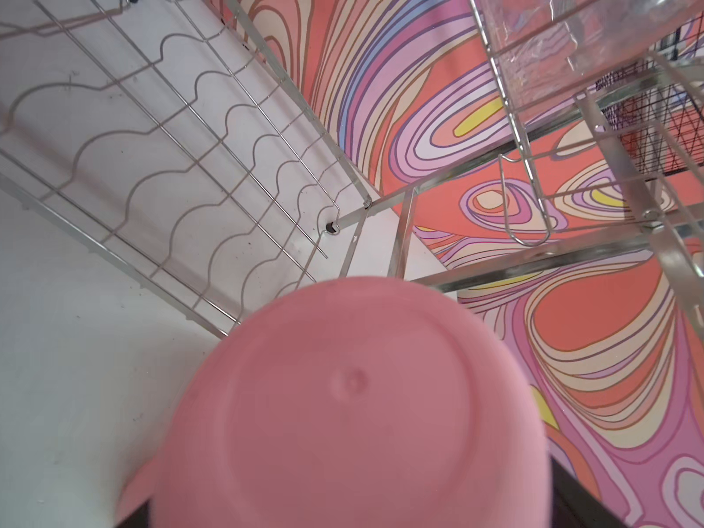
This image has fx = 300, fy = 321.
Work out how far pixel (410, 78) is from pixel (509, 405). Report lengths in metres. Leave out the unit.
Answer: 0.502
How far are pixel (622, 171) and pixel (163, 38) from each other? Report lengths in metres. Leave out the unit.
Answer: 0.422
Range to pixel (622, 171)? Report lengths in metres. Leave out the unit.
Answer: 0.185
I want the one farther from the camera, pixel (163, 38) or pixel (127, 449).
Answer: pixel (163, 38)
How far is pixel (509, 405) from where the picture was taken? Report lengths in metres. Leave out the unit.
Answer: 0.056
